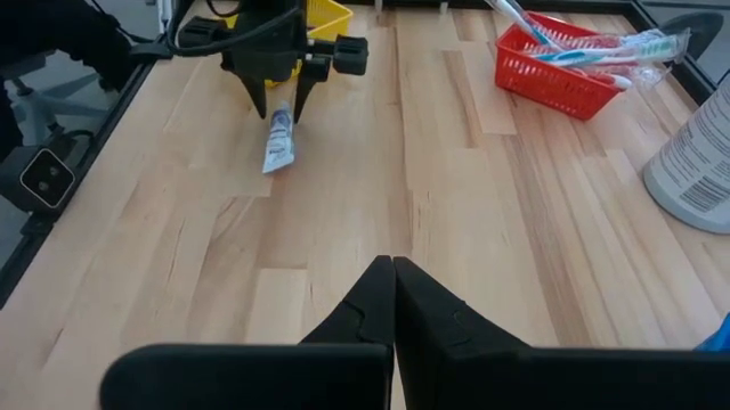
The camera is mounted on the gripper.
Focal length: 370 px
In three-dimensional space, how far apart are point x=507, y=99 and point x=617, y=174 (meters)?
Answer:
0.156 m.
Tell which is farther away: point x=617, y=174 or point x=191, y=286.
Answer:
Point x=617, y=174.
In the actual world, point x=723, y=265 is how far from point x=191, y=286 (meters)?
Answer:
0.475 m.
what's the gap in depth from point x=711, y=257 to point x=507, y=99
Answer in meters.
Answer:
0.131 m.
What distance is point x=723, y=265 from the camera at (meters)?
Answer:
0.334 m.
